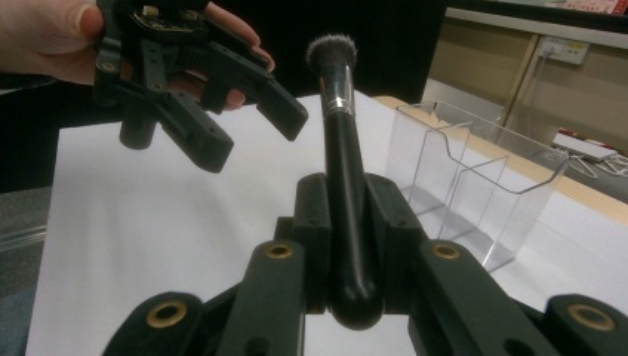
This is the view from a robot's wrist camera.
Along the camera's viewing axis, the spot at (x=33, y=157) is 1137 mm out.
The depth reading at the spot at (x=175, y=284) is 243 mm.
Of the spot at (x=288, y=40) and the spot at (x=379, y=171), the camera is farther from the spot at (x=288, y=40).
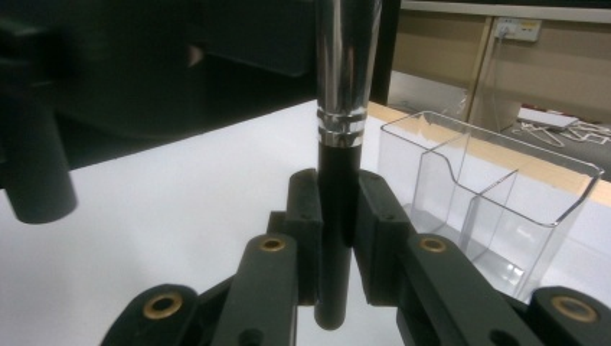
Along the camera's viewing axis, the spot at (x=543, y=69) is 1329 mm out.
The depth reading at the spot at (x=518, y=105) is 1865 mm.
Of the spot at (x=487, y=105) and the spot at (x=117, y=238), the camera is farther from the spot at (x=487, y=105).
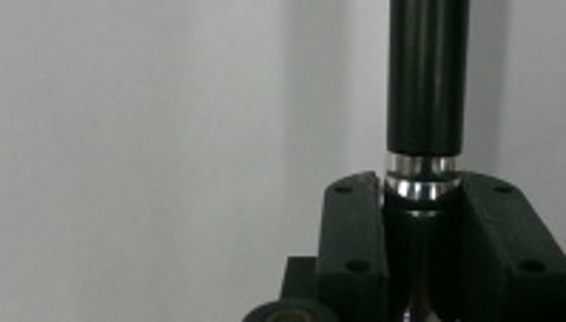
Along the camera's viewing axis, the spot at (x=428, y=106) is 80 mm out.
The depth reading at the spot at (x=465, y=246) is 85 mm.
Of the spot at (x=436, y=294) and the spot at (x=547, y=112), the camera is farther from the spot at (x=547, y=112).
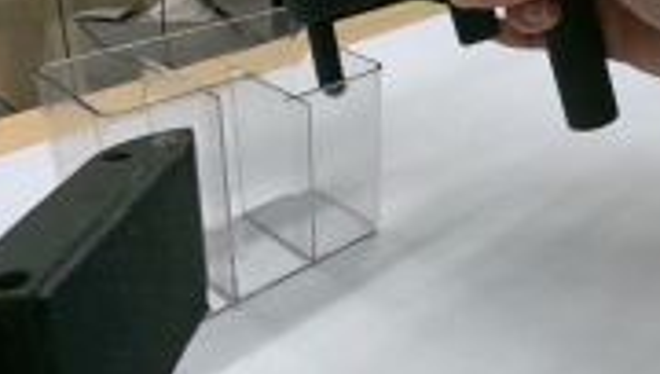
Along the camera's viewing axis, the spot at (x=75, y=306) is 71 mm out.
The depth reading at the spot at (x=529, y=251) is 375 mm.
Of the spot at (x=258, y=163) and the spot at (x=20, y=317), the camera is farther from the spot at (x=258, y=163).
